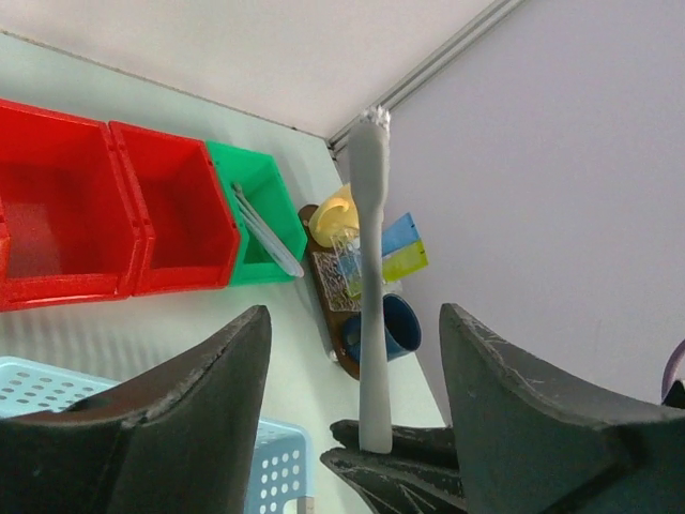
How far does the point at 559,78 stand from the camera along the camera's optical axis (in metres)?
0.789

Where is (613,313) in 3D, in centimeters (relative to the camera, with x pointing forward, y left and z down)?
(73.7, -44.6, 9.2)

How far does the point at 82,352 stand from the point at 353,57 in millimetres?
647

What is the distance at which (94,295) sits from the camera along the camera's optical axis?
43.8 centimetres

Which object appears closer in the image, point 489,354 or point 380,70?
point 489,354

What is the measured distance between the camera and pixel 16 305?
0.387 meters

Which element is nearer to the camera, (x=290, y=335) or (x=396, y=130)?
(x=290, y=335)

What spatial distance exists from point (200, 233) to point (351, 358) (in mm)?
277

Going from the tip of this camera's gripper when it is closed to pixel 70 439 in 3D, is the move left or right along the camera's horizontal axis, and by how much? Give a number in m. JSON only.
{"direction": "left", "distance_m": 0.031}

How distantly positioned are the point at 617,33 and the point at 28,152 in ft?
2.798

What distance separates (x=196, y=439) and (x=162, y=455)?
0.014 metres

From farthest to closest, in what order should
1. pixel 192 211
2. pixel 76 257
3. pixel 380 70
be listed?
pixel 380 70, pixel 192 211, pixel 76 257

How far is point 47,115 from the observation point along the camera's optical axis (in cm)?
43.8

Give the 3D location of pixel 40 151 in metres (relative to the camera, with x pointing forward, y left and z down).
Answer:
(0.471, 0.304, -0.106)

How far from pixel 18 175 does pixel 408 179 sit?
26.79 inches

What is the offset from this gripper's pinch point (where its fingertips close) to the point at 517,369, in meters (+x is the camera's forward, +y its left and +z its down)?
(-0.061, -0.030, 0.003)

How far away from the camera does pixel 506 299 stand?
0.841m

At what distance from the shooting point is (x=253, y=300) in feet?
2.063

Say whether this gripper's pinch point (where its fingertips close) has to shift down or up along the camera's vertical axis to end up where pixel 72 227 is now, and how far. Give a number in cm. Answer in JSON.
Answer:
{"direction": "up", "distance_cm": 5.0}

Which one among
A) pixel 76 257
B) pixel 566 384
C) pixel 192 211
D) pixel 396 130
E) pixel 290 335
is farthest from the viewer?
pixel 396 130

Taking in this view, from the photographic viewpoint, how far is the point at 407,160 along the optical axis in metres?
0.964

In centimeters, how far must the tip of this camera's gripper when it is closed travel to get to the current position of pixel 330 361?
54.9

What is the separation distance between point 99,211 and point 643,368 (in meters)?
0.800

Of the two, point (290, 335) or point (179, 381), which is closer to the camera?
point (179, 381)

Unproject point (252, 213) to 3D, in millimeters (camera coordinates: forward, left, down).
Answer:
(671, 130, -63)

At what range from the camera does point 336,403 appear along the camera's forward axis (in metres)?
0.649

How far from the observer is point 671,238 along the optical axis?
27.23 inches
